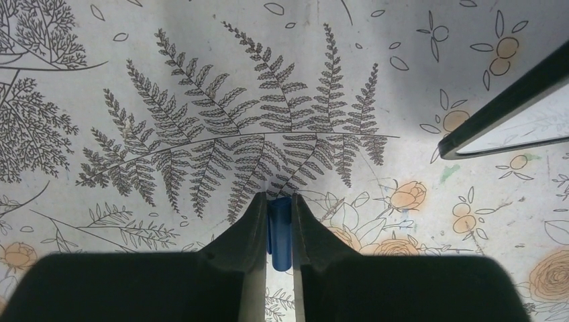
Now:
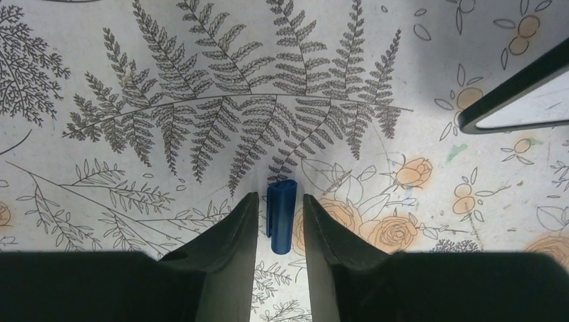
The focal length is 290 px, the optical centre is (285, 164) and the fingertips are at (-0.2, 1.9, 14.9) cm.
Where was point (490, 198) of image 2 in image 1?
[492, 216]
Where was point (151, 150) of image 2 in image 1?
[154, 192]
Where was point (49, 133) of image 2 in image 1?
[65, 182]
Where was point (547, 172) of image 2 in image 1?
[549, 186]
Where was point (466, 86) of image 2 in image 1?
[451, 110]
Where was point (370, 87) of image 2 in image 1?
[353, 119]
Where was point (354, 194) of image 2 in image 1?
[350, 220]
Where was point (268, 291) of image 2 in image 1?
[275, 316]
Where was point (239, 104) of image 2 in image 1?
[230, 144]
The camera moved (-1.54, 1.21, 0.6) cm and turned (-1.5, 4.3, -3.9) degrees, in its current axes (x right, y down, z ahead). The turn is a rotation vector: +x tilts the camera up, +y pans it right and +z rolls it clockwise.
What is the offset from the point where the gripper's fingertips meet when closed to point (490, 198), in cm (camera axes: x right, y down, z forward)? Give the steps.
Match in image 1: (492, 216)
Lens distortion: small
Corrected for the turn = (492, 216) rotated by (1.5, -4.3, 3.9) degrees = (456, 218)
Parallax in x = 456 - 490 = -34 px
Pixels from centre = 456 - 285 = 171 px
Depth = (focal length · move right - pixels from centre · move ahead) / parallax = (290 · (-1.54) - 171 · 0.6) / (-34) = (-446.6 - 102.6) / (-34) = -549.2 / (-34) = 16.2 cm
Right of the camera ≈ 11.6 cm
Down from the camera ≈ 2.0 cm
Offset = (right, down, depth) - fingertips = (11.6, 2.0, 16.2) - (-0.2, 1.9, 14.9) = (11.8, 0.1, 1.3) cm
Between the fingers? no
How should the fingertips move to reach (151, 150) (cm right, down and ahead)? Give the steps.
Match in image 1: (154, 192)
Lens distortion: small
Corrected for the turn = (154, 192) rotated by (1.5, -4.3, 3.9) degrees = (126, 175)
Parallax in x = 126 - 151 = -25 px
Pixels from centre = 126 - 285 = -159 px
Depth = (focal length · move right - pixels from centre · move ahead) / parallax = (290 · (-1.54) - (-159) · 0.6) / (-25) = (-446.6 - (-95.4)) / (-25) = -351.2 / (-25) = 14.0 cm
Right of the camera = (x - centre x) · depth / focal length = (151 - 285) · 14.0 / 290 = -6.5 cm
Down from the camera = (y - centre y) · depth / focal length = (150 - 164) · 14.0 / 290 = -0.7 cm
Offset = (right, down, depth) - fingertips = (-6.5, -0.7, 14.0) - (-0.2, 1.9, 14.9) = (-6.3, -2.6, -0.9) cm
Between the fingers? no
